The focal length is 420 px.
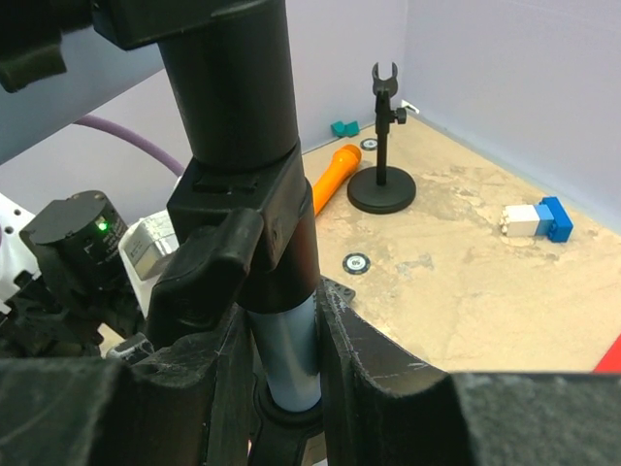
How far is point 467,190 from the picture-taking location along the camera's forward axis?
2.325 ft

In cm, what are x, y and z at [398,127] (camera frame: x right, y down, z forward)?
(17.8, -21.5, 87.2)

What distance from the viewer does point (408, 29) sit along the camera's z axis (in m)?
0.862

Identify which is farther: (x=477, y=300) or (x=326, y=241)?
(x=326, y=241)

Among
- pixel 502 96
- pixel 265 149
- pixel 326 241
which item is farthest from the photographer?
pixel 502 96

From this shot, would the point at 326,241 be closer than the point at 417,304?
No

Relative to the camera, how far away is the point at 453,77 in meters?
0.807

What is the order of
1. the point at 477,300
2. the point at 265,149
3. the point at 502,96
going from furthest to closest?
1. the point at 502,96
2. the point at 477,300
3. the point at 265,149

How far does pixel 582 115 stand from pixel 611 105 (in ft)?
0.139

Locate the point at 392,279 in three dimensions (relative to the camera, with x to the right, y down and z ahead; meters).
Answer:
(0.113, 0.064, 0.593)

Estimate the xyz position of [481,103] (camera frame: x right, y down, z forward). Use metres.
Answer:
(0.307, -0.233, 0.773)

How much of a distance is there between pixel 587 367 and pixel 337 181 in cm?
43.1

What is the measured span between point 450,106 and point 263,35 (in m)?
0.836

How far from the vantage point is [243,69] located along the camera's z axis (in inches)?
3.45

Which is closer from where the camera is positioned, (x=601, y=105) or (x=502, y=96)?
(x=601, y=105)

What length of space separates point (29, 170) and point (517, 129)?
802 mm

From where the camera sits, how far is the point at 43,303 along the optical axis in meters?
0.318

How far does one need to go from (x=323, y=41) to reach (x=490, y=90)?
310 millimetres

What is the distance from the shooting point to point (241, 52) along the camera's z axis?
8.5 cm

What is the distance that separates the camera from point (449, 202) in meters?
0.695

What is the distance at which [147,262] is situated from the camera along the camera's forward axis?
0.721 feet

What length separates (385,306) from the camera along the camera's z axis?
56.1 centimetres

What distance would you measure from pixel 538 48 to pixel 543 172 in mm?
192
